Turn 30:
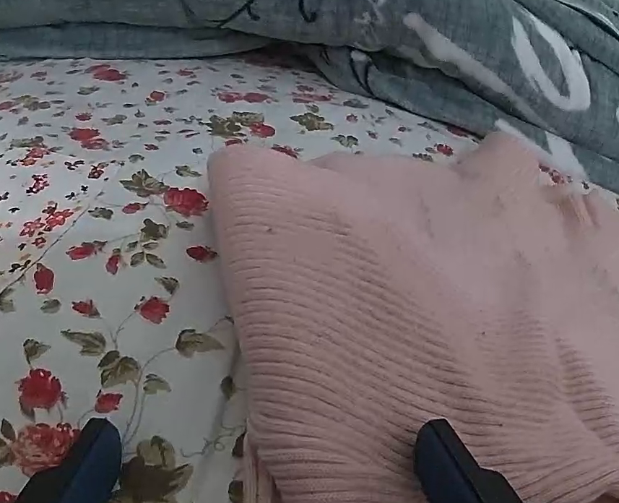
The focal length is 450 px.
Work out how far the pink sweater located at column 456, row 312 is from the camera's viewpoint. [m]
about 0.144 meters

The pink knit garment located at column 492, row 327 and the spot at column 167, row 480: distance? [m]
about 0.118 meters

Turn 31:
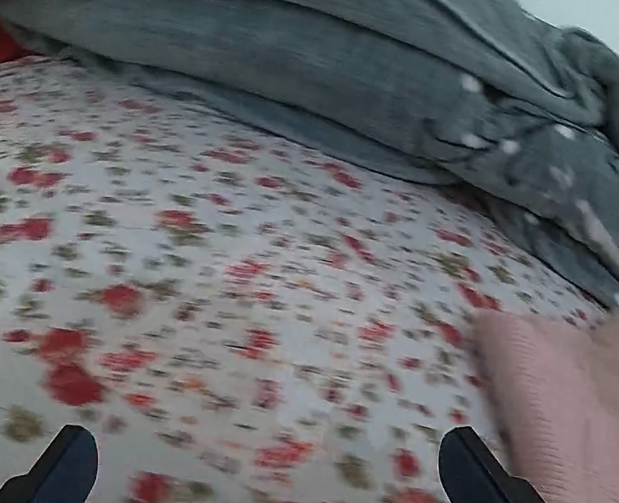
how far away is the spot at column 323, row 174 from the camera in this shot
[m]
about 0.381 meters

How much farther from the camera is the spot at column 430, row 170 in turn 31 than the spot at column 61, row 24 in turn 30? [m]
0.131 meters

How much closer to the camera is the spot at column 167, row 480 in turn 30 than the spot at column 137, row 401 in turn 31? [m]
0.051 meters

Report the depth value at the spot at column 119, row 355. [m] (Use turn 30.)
about 0.121 meters

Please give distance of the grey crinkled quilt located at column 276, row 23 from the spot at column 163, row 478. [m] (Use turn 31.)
about 0.345 meters

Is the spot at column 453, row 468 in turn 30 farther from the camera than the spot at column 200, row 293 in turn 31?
no

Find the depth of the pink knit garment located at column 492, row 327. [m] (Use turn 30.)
about 0.149 meters

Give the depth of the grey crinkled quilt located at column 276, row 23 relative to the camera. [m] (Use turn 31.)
about 0.341 meters

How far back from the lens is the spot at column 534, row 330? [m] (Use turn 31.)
about 0.241 meters

